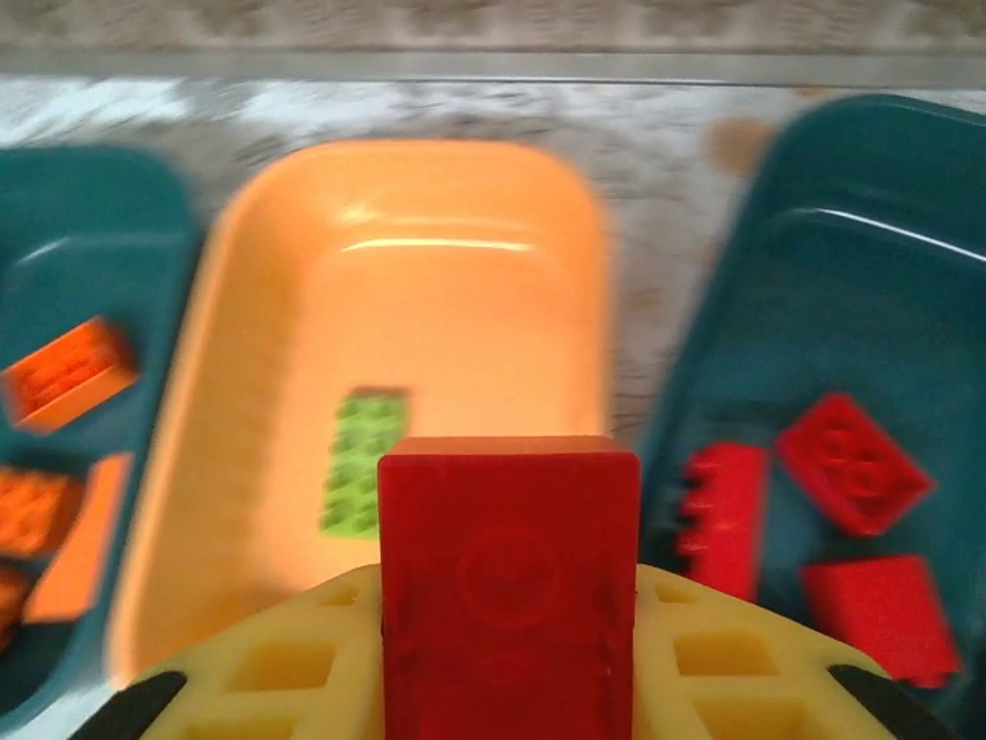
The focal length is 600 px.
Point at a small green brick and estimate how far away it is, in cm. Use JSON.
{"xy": [372, 417], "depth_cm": 27.4}
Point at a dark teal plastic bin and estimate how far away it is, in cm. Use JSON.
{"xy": [100, 239], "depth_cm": 32.8}
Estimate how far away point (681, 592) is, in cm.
7.9
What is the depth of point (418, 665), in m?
0.064
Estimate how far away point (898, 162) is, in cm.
25.4
